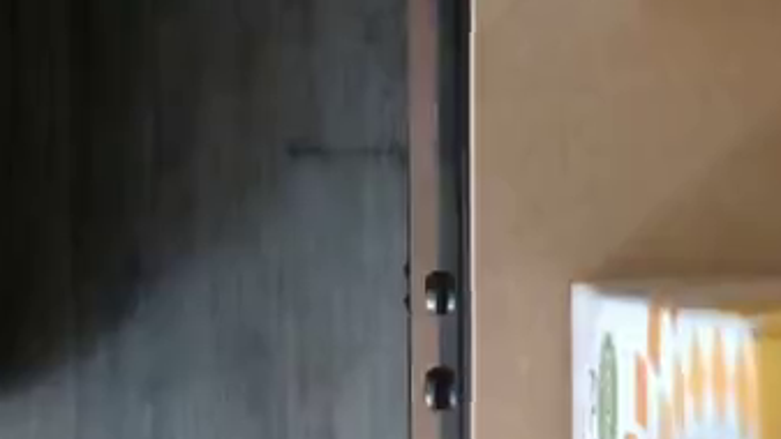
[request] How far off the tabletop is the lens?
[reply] The camera is 9.6 in above the tabletop.
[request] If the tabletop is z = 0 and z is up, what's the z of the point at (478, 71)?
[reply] Measured up from the tabletop, the point at (478, 71) is at 0.0 in.
